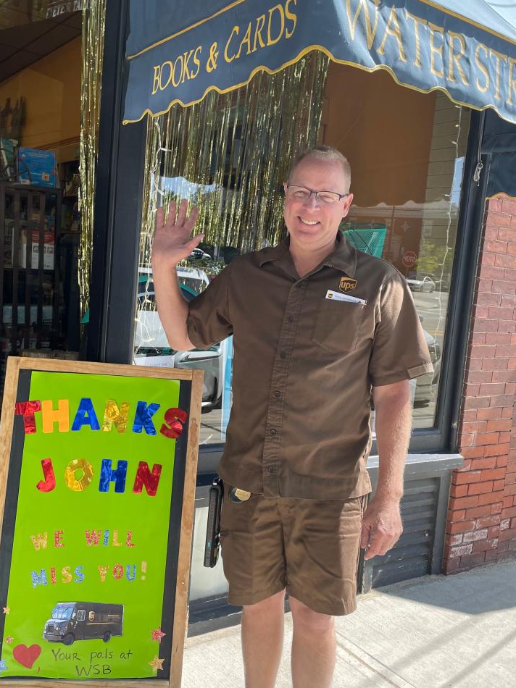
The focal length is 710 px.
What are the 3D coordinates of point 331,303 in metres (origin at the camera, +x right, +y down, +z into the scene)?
(0.22, -0.12, 2.11)

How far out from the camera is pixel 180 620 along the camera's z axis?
2.52 meters

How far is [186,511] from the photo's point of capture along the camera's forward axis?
2.57 metres

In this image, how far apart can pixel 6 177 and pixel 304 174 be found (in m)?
2.79

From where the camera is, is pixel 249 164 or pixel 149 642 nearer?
pixel 149 642

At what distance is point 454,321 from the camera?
13.2ft

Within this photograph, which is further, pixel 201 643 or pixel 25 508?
pixel 201 643

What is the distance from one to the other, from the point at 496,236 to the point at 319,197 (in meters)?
2.23

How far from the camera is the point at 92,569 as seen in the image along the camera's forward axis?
8.24 ft

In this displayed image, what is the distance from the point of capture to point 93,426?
8.31 feet

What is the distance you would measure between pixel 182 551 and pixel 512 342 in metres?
2.55

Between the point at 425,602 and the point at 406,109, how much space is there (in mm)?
2819

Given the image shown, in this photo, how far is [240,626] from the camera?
328 cm

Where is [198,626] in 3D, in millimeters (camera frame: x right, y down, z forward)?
(-265, 1265, 3151)

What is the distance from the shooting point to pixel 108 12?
9.64 ft

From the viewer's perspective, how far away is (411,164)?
4.19m

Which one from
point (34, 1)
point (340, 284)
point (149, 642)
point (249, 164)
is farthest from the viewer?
point (34, 1)

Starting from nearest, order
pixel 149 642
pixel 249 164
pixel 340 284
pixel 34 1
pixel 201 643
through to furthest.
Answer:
pixel 340 284 < pixel 149 642 < pixel 201 643 < pixel 249 164 < pixel 34 1

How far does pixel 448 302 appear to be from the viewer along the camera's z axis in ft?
13.3

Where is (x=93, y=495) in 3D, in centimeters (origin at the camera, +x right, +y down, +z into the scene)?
(-59, 54, 253)

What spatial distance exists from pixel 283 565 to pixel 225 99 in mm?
2321

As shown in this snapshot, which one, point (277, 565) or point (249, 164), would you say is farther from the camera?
point (249, 164)

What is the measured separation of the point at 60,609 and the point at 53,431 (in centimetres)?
62
